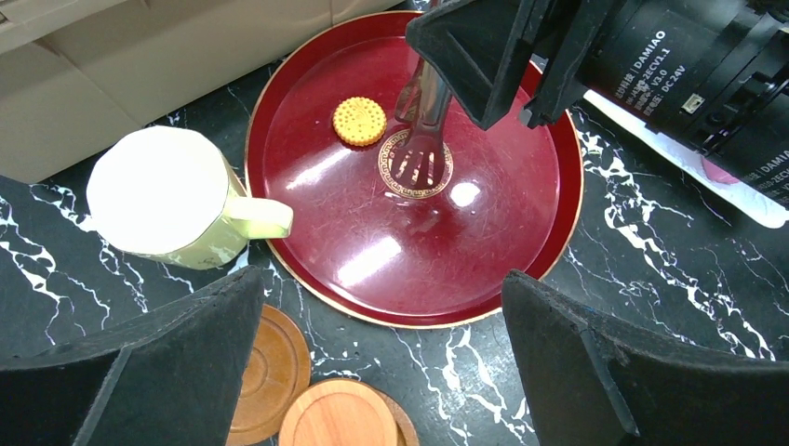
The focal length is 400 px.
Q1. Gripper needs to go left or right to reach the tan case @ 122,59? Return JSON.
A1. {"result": "left"}

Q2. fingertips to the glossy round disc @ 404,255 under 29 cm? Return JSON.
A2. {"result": true}

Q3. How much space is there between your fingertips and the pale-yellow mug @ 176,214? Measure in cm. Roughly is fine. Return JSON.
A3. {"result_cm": 15}

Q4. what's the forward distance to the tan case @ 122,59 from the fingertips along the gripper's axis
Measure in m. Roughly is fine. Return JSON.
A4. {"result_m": 0.19}

